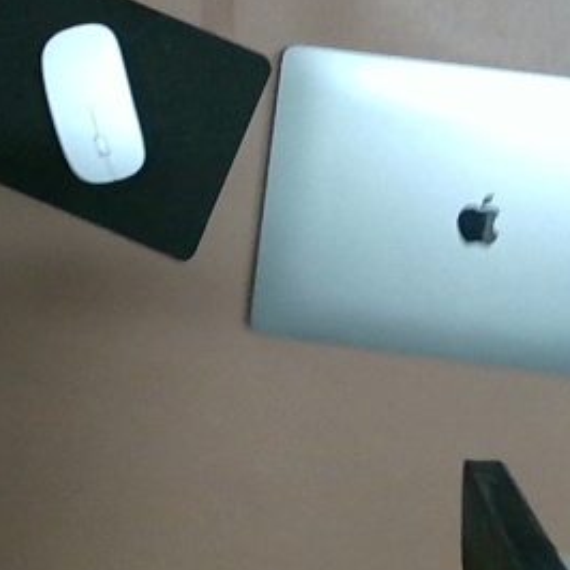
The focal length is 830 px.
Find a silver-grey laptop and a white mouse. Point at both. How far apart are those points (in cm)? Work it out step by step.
Silver-grey laptop: pixel (470, 213), depth ~ 58.7 cm
White mouse: pixel (84, 78), depth ~ 57.6 cm
Difference across the image ~ 28.6 cm
Depth difference = 58.7 - 57.6 = 1.1 cm
Distance = sqrt(difference across the image**2 + depth difference**2) = sqrt(28.6**2 + 1.1**2) = 28.6 cm
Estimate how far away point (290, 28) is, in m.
0.586
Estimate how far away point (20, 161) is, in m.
0.603
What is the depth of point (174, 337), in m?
0.613
